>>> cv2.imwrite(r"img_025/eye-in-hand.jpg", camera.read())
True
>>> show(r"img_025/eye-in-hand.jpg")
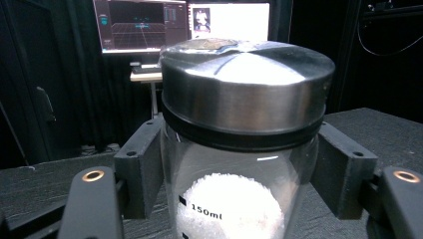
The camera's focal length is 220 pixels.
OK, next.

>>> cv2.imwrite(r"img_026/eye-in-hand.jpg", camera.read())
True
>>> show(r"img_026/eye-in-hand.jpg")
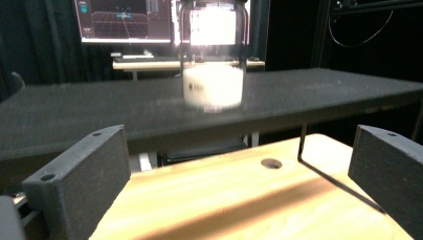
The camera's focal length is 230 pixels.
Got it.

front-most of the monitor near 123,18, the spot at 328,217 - the spot at 328,217
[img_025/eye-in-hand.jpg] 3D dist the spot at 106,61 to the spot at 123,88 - 0.29 metres
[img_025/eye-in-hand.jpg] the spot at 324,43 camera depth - 1.15 metres
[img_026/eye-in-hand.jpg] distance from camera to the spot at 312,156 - 0.43 metres
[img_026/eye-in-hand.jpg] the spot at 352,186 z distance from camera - 0.35 metres
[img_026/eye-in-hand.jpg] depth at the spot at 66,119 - 0.19 metres
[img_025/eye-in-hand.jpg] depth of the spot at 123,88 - 2.17 metres
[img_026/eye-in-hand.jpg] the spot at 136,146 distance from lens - 0.16 metres
